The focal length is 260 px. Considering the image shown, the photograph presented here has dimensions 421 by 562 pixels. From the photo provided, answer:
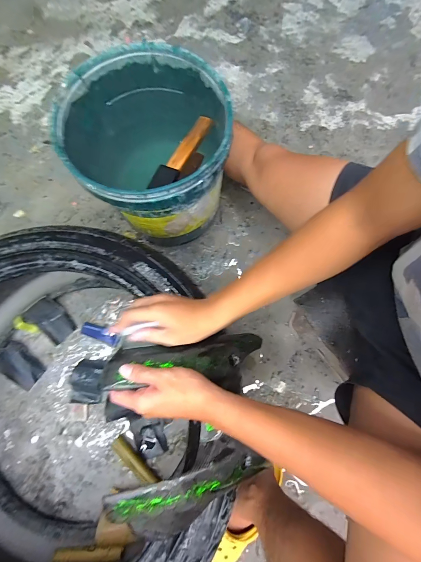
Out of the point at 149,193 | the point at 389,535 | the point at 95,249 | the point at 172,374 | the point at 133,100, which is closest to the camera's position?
the point at 389,535

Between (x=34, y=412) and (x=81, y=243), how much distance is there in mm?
468

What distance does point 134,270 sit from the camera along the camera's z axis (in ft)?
1.517

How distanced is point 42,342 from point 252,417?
62.6 cm

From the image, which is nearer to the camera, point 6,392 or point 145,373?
point 145,373

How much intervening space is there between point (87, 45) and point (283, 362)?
1.198m

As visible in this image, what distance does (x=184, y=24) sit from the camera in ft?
2.916

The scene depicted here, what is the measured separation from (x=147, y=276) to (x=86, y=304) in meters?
0.348

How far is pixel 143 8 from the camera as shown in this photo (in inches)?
35.78

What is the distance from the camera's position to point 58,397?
672 mm

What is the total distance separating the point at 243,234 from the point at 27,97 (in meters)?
0.859

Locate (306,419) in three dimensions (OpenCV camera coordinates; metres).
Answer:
(0.101, 0.145, 0.284)

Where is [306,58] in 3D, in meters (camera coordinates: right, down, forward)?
(0.318, -0.731, 0.836)

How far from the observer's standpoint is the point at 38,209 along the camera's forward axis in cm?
77.4

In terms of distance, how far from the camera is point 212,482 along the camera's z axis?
34.1 cm

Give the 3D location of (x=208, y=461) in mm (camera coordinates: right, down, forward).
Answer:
(-2, 224, 341)

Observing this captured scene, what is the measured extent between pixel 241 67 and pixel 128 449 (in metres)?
1.151

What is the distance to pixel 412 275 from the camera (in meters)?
0.232

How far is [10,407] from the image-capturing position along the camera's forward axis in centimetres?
67.1

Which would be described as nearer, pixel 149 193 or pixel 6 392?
pixel 149 193

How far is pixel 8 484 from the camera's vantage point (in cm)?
62.2

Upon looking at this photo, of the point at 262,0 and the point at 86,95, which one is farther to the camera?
the point at 262,0

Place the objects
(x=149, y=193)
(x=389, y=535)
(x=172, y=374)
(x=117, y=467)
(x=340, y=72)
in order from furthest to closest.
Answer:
(x=340, y=72)
(x=117, y=467)
(x=149, y=193)
(x=172, y=374)
(x=389, y=535)
